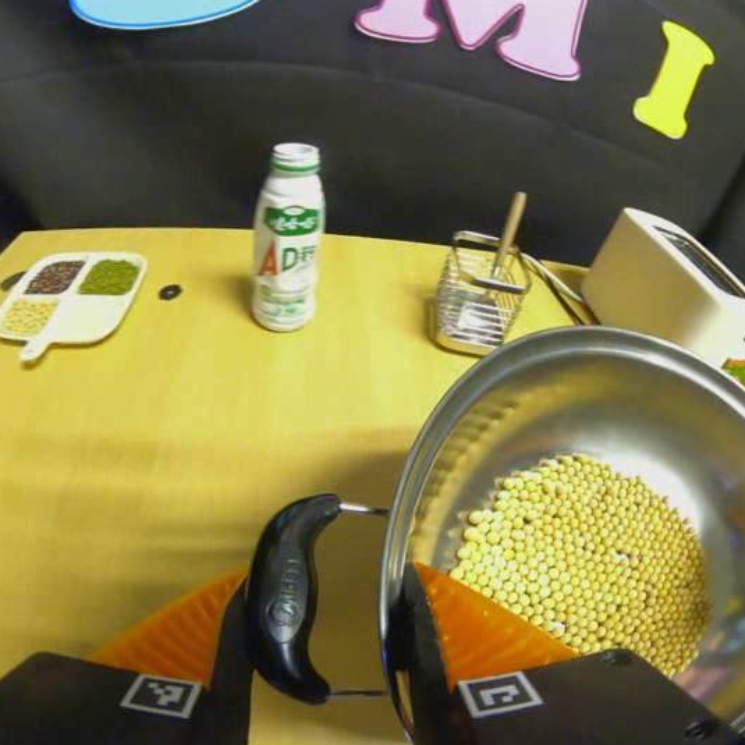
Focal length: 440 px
Depth check: which is nearer the camera, the drink bottle or the steel pot?
=> the steel pot
The drink bottle — how wide is it in reality, in centimetres?
=> 6.0 cm
From where this photo was taken, how far away is the divided dish, in centimetres?
=> 43.4 cm
